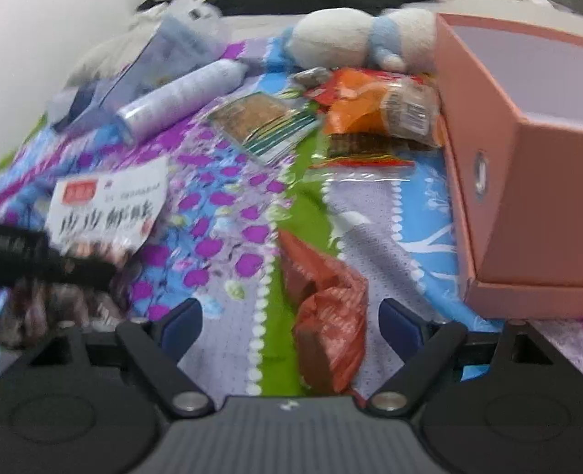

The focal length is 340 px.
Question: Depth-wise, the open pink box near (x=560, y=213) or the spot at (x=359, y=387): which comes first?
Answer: The open pink box near (x=560, y=213) is closest.

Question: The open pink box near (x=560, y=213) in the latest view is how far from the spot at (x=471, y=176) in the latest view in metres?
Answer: The distance is about 0.071 m.

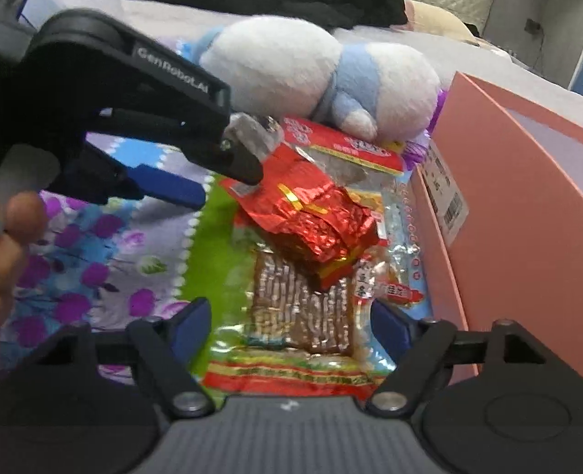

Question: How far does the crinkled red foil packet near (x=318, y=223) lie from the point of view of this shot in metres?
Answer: About 0.190 m from the camera.

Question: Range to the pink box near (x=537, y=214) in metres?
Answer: I'd say 0.113 m.

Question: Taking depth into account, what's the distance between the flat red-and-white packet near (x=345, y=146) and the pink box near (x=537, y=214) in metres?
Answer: 0.179 m or so.

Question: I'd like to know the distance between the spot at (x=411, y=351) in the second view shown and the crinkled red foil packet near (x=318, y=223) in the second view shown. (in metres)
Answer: Just about 0.120 m.

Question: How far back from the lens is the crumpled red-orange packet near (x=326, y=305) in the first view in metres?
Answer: I'd say 0.137 m.

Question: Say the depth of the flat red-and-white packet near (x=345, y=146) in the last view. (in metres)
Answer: 0.270 m from the camera.

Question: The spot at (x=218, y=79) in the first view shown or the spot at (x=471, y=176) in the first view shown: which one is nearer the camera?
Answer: The nearer one is the spot at (x=471, y=176) in the first view shown.

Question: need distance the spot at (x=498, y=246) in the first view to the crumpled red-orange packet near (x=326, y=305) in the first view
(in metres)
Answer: Roughly 0.084 m in a straight line.

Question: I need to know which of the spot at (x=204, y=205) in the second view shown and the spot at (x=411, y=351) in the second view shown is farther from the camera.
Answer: The spot at (x=204, y=205) in the second view shown is the farther one.

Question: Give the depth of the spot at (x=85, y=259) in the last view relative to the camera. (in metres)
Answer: The spot at (x=85, y=259) in the last view sits about 0.185 m away.

